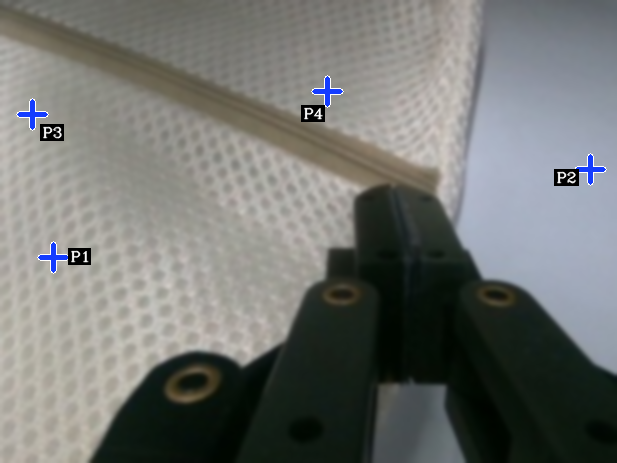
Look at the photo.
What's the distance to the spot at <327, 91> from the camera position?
Around 13.9 cm.
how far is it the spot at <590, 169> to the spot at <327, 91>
It's about 8.1 cm.
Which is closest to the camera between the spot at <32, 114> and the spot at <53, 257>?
the spot at <53, 257>
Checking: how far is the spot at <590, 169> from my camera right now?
12.4 cm from the camera.
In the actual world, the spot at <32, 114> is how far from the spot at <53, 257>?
Just about 4.6 cm.
